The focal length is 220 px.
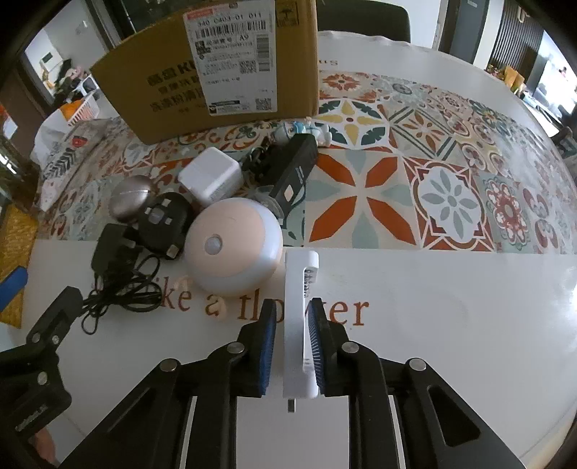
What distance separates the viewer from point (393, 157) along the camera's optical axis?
187 millimetres

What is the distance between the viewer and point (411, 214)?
165 mm

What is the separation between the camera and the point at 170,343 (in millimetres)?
148

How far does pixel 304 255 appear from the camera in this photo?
0.371 feet

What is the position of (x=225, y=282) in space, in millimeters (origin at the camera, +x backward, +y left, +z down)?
(-133, 41, 21)

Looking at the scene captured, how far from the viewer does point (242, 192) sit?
187 millimetres

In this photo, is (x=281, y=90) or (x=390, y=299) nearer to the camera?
(x=390, y=299)

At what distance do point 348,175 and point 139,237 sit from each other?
0.191m

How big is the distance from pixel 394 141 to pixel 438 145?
5.8cm

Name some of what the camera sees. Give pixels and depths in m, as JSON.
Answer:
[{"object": "silver oval case", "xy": [130, 196], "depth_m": 0.173}, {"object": "white table", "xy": [450, 324], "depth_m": 0.131}, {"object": "small figurine", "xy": [288, 130], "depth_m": 0.177}, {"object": "white cube charger", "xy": [211, 178], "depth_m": 0.161}, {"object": "long white charger", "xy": [299, 318], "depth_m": 0.101}, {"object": "cardboard box", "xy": [216, 72], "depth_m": 0.149}]

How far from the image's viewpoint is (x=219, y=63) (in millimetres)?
140

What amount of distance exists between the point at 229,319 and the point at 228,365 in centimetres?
8.9

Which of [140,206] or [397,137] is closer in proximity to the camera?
[140,206]

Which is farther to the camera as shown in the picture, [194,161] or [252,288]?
[194,161]

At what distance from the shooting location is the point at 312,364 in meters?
0.094

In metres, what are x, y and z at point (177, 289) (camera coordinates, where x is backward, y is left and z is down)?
(-0.162, 0.093, 0.033)

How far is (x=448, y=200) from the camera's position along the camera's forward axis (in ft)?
0.545

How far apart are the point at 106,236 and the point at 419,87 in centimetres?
45.5
